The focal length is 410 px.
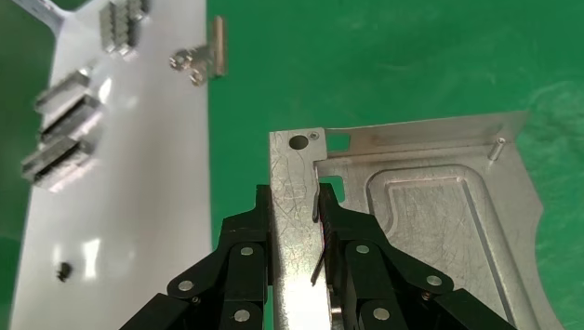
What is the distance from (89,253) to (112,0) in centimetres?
48.6

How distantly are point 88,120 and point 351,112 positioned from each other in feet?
1.597

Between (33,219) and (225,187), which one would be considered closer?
(225,187)

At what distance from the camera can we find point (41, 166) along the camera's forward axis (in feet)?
2.009

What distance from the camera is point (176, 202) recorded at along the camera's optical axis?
497 millimetres

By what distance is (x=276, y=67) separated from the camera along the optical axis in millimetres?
384

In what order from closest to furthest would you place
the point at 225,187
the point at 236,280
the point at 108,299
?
the point at 236,280, the point at 225,187, the point at 108,299

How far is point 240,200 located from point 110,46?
499mm

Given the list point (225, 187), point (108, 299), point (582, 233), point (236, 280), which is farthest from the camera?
point (108, 299)

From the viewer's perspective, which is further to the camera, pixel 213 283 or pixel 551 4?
pixel 551 4

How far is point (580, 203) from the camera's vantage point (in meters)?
0.242

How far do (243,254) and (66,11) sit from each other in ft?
2.876

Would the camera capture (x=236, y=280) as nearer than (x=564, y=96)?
Yes

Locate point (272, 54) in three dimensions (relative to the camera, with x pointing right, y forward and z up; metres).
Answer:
(-0.020, 0.393, 0.105)

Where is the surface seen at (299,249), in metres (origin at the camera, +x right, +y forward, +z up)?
(0.003, 0.145, -0.031)

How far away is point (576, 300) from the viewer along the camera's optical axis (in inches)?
8.81

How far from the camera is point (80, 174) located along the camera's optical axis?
596mm

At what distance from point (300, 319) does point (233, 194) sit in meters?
0.217

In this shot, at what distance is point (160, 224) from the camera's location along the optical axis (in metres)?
0.495

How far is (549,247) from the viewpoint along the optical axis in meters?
0.239

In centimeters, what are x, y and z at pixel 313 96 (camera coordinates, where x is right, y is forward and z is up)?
(1.8, 35.2, 5.8)

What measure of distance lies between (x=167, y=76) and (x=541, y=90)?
0.483 metres

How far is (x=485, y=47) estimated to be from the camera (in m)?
0.304
